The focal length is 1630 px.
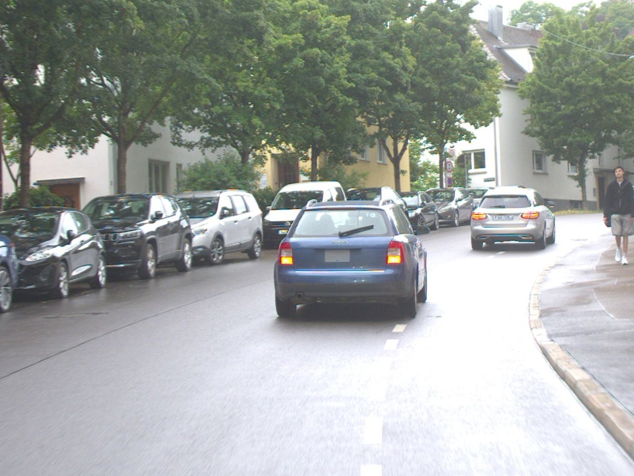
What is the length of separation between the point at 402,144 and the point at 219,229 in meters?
35.9

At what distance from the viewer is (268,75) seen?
45.9 meters

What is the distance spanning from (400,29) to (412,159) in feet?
35.5

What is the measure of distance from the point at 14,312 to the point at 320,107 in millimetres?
28991

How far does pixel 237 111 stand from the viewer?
45841mm

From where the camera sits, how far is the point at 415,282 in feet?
61.4

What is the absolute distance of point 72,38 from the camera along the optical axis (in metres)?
29.3

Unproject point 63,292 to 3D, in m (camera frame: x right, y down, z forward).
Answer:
(-3.97, 0.85, 25.47)

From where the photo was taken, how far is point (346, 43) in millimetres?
47199

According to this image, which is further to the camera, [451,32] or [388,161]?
[388,161]

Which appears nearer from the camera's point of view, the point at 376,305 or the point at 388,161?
the point at 376,305

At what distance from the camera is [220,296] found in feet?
79.5

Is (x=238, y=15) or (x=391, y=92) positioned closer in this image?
(x=238, y=15)

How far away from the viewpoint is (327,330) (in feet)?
60.6

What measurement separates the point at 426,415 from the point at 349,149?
44.6 metres

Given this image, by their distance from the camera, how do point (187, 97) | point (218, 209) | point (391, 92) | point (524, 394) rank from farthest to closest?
1. point (391, 92)
2. point (187, 97)
3. point (218, 209)
4. point (524, 394)

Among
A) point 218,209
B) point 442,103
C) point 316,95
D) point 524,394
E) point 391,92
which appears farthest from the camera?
point 442,103

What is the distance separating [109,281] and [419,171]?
150 ft

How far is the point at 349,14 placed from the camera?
2086 inches

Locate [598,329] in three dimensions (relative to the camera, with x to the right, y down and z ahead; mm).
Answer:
(3029, 977, 17541)

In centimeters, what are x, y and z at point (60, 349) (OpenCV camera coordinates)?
(-254, 110, 1610)

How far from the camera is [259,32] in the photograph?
128 ft

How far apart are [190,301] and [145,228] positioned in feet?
23.5
